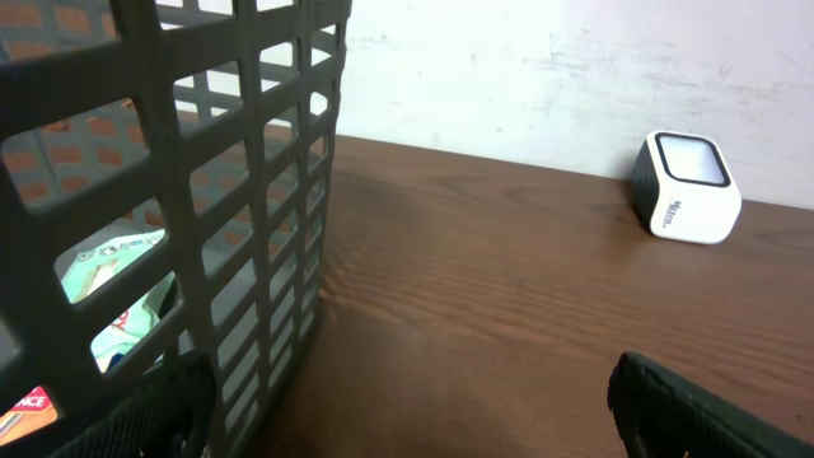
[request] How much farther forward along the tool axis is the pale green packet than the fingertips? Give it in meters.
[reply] 0.172 m.
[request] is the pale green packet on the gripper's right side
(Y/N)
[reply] N
